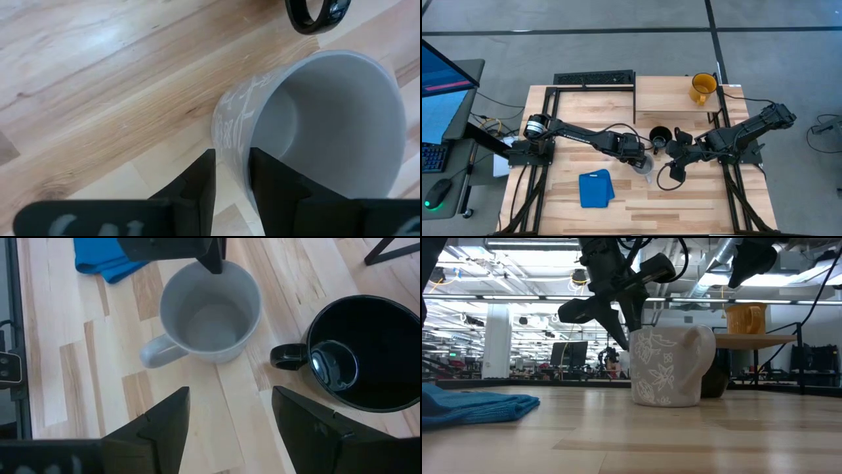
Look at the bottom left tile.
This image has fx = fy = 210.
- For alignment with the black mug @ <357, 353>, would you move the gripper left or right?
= right
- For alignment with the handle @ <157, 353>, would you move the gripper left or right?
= left
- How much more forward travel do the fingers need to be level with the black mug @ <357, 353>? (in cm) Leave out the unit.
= 15.3
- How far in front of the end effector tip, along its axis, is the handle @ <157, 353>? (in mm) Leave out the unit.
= 104
